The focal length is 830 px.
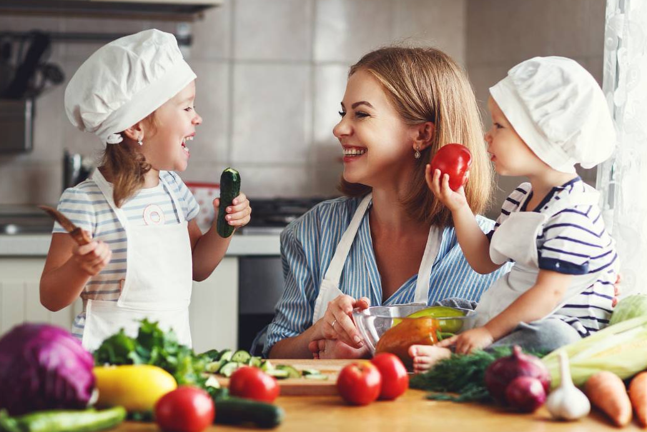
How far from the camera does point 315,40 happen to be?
346 cm

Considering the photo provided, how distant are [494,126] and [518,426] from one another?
0.55 metres

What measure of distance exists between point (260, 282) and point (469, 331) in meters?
1.49

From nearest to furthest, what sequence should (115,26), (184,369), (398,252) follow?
(184,369), (398,252), (115,26)

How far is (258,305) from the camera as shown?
274 cm

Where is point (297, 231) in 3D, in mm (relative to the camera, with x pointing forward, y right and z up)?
(1944, -61, -37)

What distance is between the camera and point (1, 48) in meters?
3.10

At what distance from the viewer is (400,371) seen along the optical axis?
1183 mm

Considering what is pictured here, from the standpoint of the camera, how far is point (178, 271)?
1666mm

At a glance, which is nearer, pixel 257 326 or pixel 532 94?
pixel 532 94

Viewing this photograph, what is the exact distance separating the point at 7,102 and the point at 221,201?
177cm

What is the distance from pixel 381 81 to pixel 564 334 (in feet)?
2.54

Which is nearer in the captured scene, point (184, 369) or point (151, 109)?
point (184, 369)

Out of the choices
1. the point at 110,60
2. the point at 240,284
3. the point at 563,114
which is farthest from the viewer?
the point at 240,284

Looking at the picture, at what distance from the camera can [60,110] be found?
3.25 m

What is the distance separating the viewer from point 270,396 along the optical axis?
1.15 metres

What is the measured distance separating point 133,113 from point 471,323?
0.75m

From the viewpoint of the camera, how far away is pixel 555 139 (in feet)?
4.44

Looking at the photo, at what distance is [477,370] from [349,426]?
245mm

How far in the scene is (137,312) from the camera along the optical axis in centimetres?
160

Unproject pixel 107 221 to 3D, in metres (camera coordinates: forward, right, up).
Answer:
(1.60, -0.42, -0.01)

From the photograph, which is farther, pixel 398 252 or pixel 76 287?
pixel 398 252

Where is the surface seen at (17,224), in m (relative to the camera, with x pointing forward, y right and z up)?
(2.91, -1.08, -0.03)
